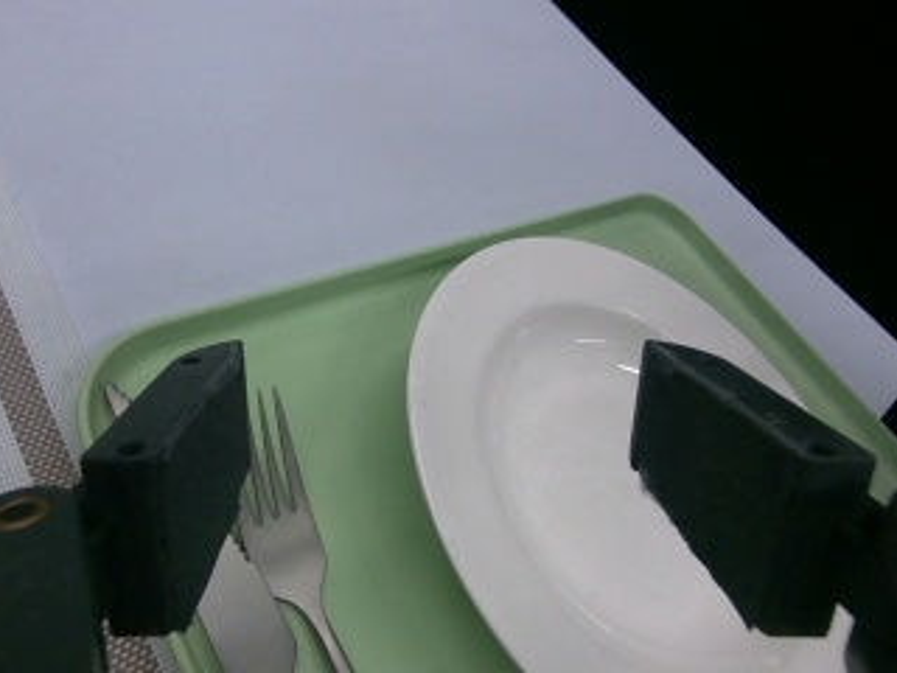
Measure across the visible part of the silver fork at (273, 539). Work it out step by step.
True size ≈ 2.3 cm
Endpoints: (244, 548), (314, 528)
Apparent size = sqrt((314 - 244)^2 + (548 - 528)^2) = 73 px
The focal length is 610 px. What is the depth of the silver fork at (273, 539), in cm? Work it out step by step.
Distance from the camera = focal length * true size / apparent size = 610 * 2.3 / 73 = 19.2 cm
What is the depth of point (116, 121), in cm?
26.5
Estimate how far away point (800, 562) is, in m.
0.069
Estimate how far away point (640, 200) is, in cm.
39.2
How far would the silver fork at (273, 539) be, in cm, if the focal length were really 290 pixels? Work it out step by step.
Distance from the camera = focal length * true size / apparent size = 290 * 2.3 / 73 = 9.1 cm
